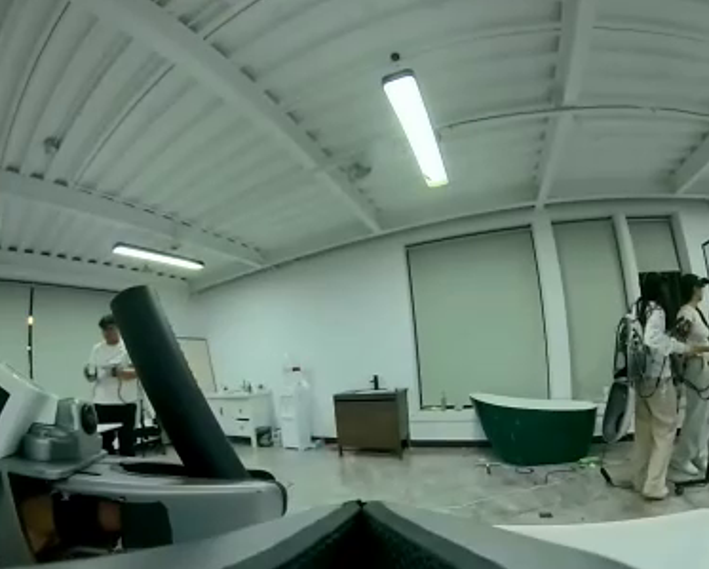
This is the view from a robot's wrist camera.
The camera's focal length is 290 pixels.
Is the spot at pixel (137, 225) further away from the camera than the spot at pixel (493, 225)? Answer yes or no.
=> no
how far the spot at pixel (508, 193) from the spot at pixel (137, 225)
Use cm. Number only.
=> 572
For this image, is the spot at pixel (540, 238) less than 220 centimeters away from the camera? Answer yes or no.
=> no
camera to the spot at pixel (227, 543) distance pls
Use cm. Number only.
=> 5
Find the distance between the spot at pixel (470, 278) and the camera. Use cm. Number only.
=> 454
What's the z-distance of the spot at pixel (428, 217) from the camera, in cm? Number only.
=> 477
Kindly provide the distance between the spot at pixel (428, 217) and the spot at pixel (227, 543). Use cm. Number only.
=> 502
